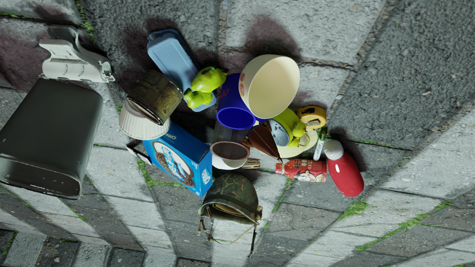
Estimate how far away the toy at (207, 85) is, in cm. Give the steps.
Edges: (218, 67), (189, 108)
Physical size ≈ 9.7 cm
Apparent size = √((218 - 189)² + (108 - 67)²) = 50 px
Focal length ≈ 340 px
Depth = focal length · physical size / apparent size = 340 · 9.7 / 50 = 66.0 cm
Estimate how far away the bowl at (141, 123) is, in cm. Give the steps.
Edges: (120, 112), (168, 131)
Physical size ≈ 11.4 cm
Apparent size = √((168 - 120)² + (131 - 112)²) = 52 px
Depth = focal length · physical size / apparent size = 340 · 11.4 / 52 = 74.5 cm
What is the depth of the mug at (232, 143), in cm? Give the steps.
Edges: (210, 147), (249, 147)
Physical size ≈ 9.2 cm
Apparent size = 249 - 210 = 39 px
Depth = focal length · physical size / apparent size = 340 · 9.2 / 39 = 80.2 cm
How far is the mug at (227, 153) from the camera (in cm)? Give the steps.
Edges: (211, 155), (249, 155)
Physical size ≈ 9.5 cm
Apparent size = 249 - 211 = 38 px
Depth = focal length · physical size / apparent size = 340 · 9.5 / 38 = 85.0 cm
